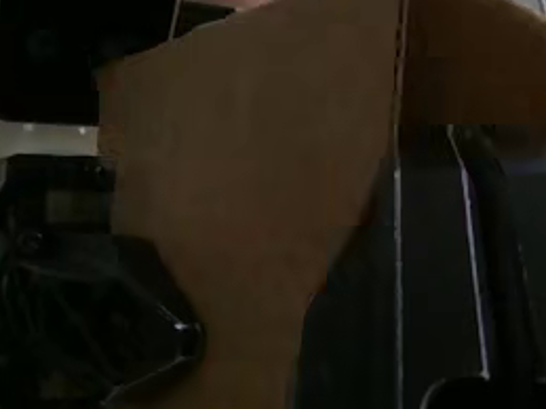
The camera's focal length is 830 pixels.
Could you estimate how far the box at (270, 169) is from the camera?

I'd estimate 4.7 in.

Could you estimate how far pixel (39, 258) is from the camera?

I'd estimate 7.3 in.

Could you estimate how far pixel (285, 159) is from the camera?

I'd estimate 4.5 in.

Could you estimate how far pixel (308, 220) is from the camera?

I'd estimate 4.3 in.

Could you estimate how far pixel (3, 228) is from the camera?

I'd estimate 7.9 in.

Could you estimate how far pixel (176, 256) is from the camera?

I'd estimate 6.1 in.

